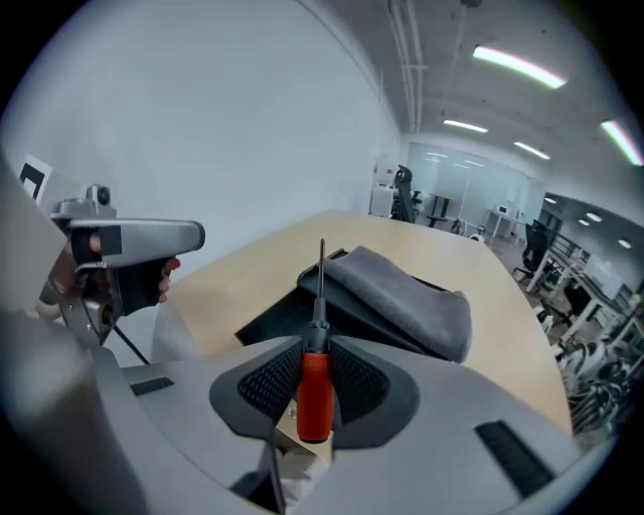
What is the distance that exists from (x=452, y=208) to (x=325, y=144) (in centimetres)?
429.9

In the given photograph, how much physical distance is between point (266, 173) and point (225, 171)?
0.187 metres

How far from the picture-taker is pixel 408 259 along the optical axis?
461 mm

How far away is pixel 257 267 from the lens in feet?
1.450

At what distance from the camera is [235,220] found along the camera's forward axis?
1.797 ft

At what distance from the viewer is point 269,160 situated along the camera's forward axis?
1.891 feet

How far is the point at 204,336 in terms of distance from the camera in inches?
8.92

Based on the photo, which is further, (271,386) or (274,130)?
(274,130)

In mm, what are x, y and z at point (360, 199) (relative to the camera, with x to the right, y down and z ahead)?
(433, -653, 1571)

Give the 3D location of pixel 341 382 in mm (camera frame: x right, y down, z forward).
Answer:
(13, 81, 82)

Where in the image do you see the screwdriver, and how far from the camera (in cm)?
[314, 387], 8.8 cm

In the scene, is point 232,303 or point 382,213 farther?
point 382,213

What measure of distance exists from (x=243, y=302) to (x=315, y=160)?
2.873 ft

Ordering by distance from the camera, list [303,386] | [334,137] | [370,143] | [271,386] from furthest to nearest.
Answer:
1. [370,143]
2. [334,137]
3. [303,386]
4. [271,386]

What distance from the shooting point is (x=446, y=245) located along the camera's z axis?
1.763ft

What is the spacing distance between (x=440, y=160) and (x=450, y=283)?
4.536 m

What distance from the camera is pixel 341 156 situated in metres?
1.034

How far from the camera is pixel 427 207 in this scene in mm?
3560
